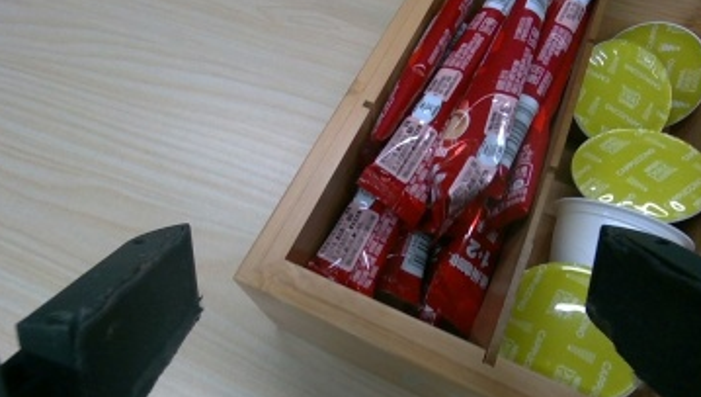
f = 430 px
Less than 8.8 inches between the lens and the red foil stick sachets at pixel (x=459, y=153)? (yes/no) Yes.
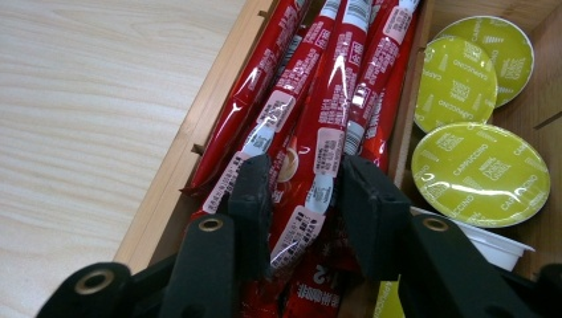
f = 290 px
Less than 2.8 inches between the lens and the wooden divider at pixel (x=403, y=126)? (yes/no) No.
